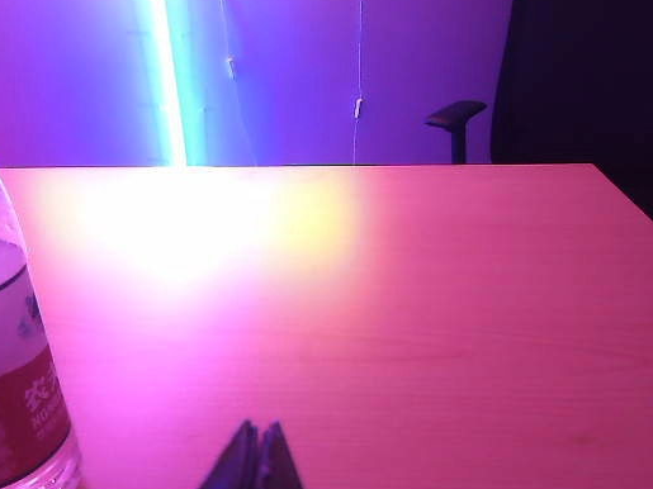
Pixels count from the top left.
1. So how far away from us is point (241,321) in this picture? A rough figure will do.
Roughly 431 millimetres.
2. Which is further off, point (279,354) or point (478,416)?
Point (279,354).
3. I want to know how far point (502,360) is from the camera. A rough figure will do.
Roughly 384 millimetres.
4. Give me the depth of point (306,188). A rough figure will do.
Roughly 669 millimetres.
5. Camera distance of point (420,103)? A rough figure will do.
Roughly 1840 millimetres.
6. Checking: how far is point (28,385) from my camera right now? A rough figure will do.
Roughly 248 millimetres.
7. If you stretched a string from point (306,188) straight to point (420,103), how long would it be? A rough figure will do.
Roughly 1276 millimetres.
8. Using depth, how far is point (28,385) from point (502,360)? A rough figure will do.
Roughly 278 millimetres.
